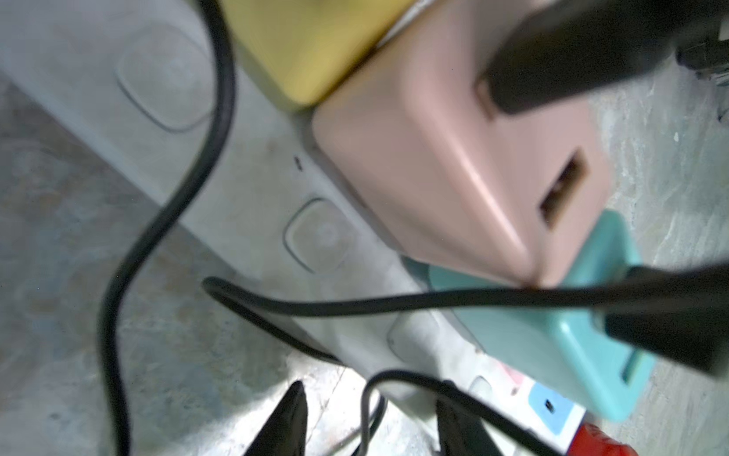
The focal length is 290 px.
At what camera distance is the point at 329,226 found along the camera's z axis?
74 mm

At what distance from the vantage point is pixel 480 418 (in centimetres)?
6.8

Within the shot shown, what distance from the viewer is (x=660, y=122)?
207 millimetres

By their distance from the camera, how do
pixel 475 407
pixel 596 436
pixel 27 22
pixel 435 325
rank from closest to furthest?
pixel 27 22, pixel 475 407, pixel 435 325, pixel 596 436

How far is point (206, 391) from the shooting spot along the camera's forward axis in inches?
3.70

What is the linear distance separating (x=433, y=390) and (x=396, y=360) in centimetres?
1.3

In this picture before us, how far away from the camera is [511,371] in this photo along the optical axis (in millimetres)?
114

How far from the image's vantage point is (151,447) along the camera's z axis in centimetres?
8.9

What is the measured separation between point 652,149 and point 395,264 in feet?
0.790

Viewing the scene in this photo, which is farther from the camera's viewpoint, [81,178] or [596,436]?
[596,436]

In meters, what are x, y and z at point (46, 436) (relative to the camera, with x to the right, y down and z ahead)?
(-0.082, 0.051, 0.079)

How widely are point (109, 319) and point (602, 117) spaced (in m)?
0.251

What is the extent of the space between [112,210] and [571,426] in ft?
0.645

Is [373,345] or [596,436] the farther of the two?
[596,436]

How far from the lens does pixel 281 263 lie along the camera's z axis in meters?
0.071

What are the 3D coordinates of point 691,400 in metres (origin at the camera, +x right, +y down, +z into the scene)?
(0.316, 0.155, 0.278)

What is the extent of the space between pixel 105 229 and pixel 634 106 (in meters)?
0.283

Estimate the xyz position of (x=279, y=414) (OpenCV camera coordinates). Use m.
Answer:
(-0.022, 0.046, 0.079)

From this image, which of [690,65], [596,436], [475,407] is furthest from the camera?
[690,65]

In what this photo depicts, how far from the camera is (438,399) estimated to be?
9.2 cm

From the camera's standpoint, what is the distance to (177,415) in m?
0.091

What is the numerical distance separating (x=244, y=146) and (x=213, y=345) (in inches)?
2.44

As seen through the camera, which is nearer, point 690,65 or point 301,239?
point 301,239
